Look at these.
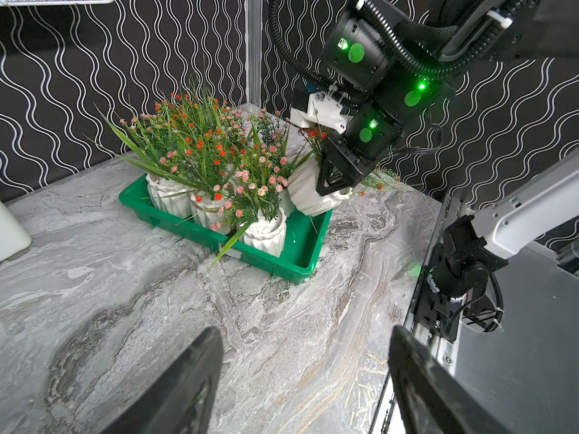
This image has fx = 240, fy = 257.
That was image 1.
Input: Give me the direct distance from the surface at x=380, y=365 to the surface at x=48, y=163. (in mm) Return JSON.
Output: {"value_mm": 750}
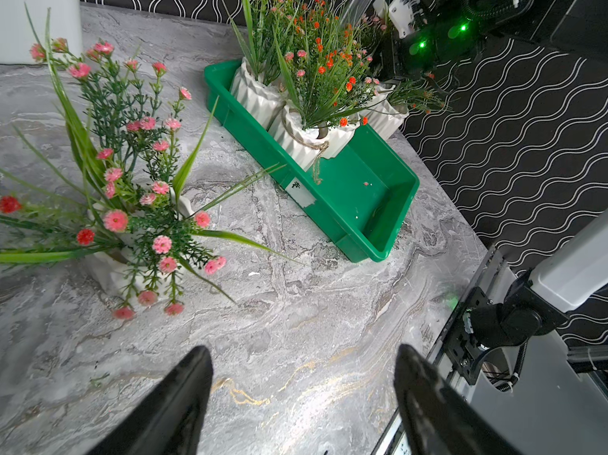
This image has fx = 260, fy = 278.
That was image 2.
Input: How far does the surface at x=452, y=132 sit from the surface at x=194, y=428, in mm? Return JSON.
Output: {"value_mm": 807}
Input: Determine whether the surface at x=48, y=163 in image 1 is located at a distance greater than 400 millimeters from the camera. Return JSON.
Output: {"value": true}
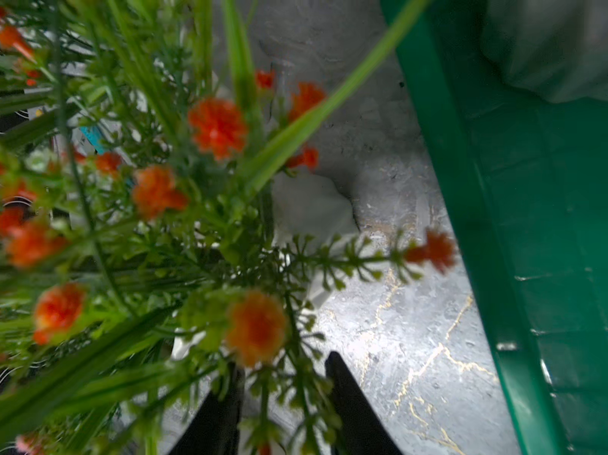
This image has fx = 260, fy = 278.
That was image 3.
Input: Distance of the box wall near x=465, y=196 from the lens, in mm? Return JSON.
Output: {"value_mm": 96}
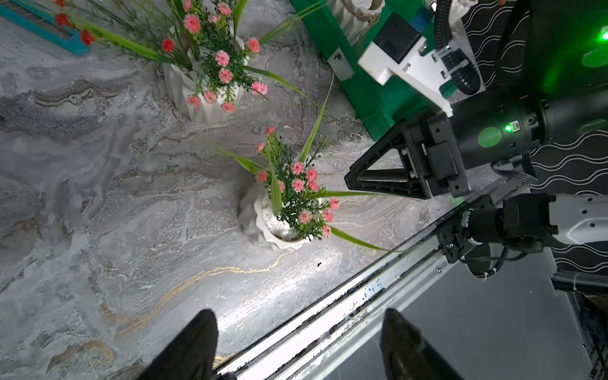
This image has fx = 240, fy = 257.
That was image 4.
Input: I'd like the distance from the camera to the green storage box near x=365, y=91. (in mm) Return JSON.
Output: {"value_mm": 391}
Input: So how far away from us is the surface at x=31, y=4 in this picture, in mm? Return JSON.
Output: {"value_mm": 254}
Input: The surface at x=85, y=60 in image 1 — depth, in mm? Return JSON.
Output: {"value_mm": 517}
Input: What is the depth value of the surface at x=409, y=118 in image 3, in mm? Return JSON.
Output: {"value_mm": 153}
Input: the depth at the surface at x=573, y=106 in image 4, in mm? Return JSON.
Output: {"value_mm": 163}
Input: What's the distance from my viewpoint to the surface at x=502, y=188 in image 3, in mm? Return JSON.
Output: {"value_mm": 139}
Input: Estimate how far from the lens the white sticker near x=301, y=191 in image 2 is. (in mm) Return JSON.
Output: {"value_mm": 400}
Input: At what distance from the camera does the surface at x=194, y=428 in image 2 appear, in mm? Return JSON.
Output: {"value_mm": 86}
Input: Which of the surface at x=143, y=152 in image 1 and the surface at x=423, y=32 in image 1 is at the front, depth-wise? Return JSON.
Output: {"value": "surface at x=423, y=32 in image 1"}
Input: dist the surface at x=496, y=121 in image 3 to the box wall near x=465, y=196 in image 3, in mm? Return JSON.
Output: {"value_mm": 68}
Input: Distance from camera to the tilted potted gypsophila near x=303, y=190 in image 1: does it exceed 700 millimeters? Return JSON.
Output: {"value": false}
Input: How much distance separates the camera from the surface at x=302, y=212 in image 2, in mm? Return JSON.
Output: {"value_mm": 424}
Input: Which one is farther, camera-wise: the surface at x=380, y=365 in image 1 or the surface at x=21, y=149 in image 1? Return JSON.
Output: {"value": "surface at x=21, y=149 in image 1"}
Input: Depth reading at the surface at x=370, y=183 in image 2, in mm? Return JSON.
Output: {"value_mm": 553}
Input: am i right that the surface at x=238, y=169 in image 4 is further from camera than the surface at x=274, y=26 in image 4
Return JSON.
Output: {"value": false}
